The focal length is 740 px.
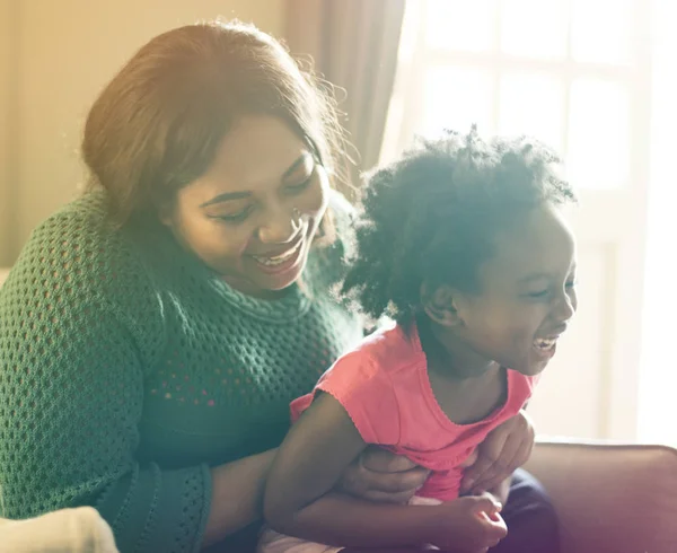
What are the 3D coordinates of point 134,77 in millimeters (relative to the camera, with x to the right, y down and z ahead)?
(-276, -270, 1001)

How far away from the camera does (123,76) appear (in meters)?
1.02

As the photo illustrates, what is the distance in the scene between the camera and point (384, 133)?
2010 millimetres

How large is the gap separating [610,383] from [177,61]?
80.1 inches

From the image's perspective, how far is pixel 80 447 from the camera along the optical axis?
35.9 inches

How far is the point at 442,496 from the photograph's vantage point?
1.06 m

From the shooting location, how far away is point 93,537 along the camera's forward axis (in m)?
0.69

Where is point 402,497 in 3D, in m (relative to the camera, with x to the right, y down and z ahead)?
(0.09, 0.30, 1.00)

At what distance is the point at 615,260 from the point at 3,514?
2089 millimetres

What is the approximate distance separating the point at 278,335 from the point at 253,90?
37 cm

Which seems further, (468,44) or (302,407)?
(468,44)

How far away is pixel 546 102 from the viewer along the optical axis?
2.48 meters

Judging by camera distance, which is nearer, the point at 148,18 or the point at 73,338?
the point at 73,338

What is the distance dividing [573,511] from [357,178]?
107 cm

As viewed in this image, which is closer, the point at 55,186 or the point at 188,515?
the point at 188,515

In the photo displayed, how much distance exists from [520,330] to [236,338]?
16.2 inches

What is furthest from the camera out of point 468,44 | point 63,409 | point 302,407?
point 468,44

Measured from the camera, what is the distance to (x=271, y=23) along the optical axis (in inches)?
82.3

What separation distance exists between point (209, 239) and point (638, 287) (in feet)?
6.30

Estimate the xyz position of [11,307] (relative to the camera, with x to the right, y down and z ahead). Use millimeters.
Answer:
(-432, 41, 977)

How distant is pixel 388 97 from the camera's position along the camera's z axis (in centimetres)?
200

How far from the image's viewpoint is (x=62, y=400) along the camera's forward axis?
2.98ft

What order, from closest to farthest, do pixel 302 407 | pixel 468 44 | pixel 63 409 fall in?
pixel 63 409 → pixel 302 407 → pixel 468 44
